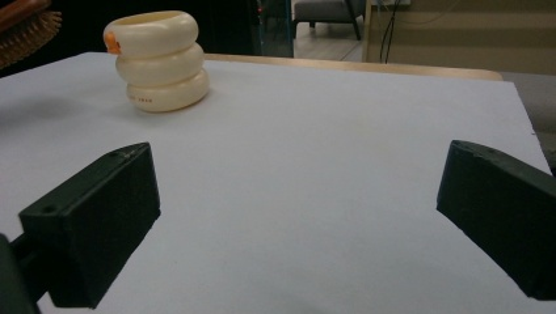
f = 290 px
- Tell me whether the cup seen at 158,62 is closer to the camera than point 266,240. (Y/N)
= N
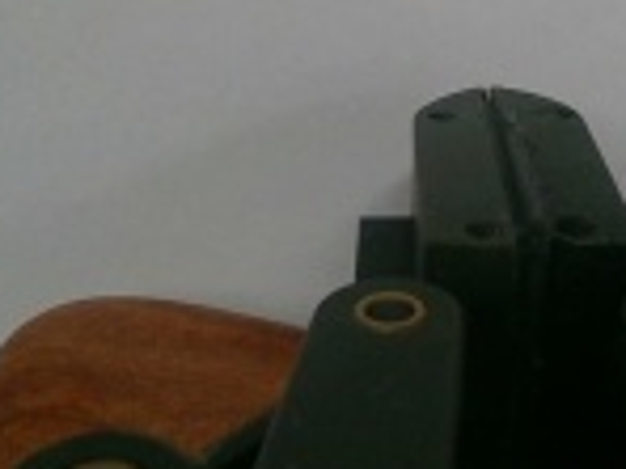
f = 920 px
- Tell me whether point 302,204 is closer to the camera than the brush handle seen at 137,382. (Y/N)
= N
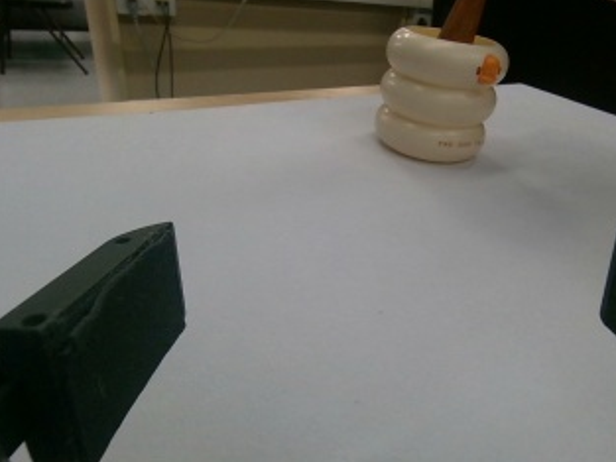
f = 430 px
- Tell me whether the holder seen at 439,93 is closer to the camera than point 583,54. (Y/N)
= Y
